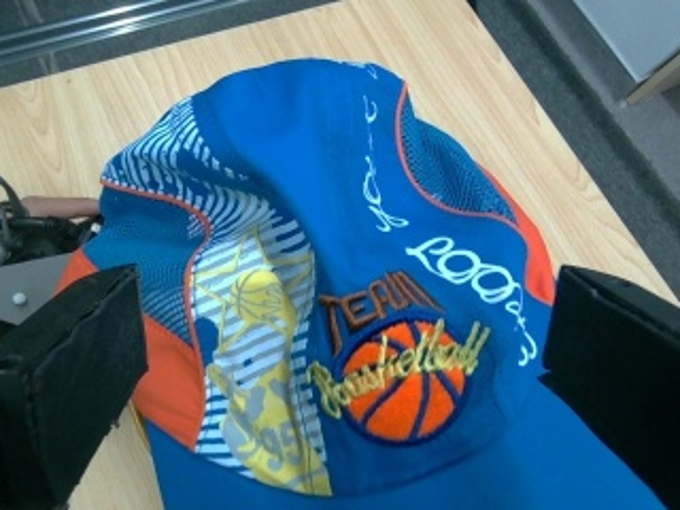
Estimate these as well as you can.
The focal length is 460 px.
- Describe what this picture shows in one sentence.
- A blue cap with orange trim, mesh panels and a basketball patch lies on a light wooden surface between two black gripper fingers.
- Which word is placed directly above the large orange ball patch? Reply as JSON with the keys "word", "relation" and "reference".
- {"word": "TEAM", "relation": "above", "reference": "orange ball patch"}
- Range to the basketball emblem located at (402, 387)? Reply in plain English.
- 10.7 centimeters.
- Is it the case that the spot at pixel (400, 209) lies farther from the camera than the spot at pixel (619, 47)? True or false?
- false
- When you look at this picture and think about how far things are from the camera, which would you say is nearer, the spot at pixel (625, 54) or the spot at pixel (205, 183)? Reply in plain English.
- Going with the spot at pixel (205, 183).
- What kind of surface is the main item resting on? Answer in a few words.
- A light wood-grain tabletop
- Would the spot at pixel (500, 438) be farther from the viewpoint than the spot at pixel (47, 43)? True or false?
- false
